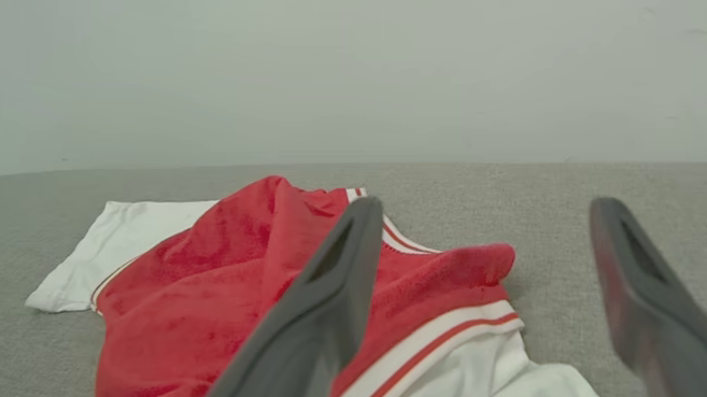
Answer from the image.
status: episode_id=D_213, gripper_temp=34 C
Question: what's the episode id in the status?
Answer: The episode id is D_213.

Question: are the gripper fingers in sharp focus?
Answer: No, they look blurry compared with the scene behind them.

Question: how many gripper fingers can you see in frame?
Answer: two

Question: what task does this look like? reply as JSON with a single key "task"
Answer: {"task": "handling a piece of clothing, possibly to fold or pick it up"}

Question: Depth estimate for the garment near column 225, row 327, please. (Unit: centimeters) Roughly is fine. Leave out the unit.
Answer: 27

